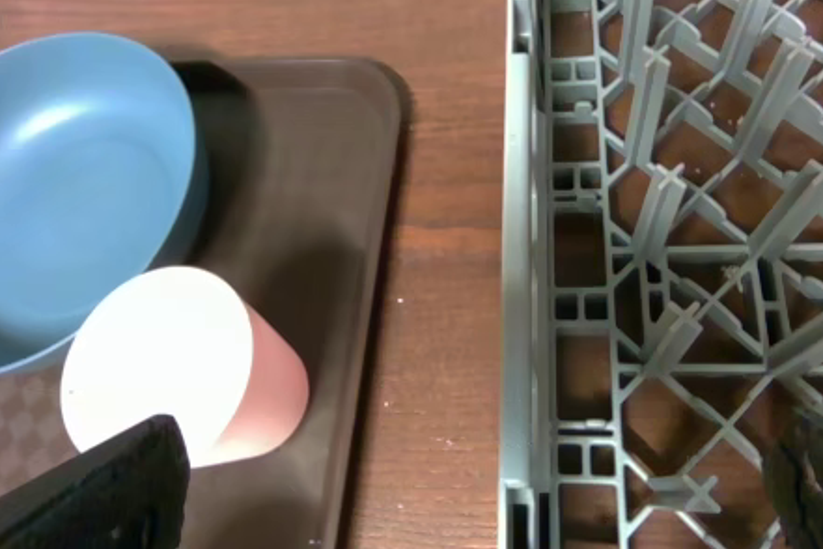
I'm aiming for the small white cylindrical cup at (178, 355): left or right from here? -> left
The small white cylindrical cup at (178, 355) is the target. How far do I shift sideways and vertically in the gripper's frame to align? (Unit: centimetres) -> 10.8 to the left, then 6.0 down
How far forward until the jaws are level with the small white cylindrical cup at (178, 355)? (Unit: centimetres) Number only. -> 11.4
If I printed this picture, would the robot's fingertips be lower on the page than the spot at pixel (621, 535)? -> no
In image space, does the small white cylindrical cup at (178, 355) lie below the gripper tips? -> no
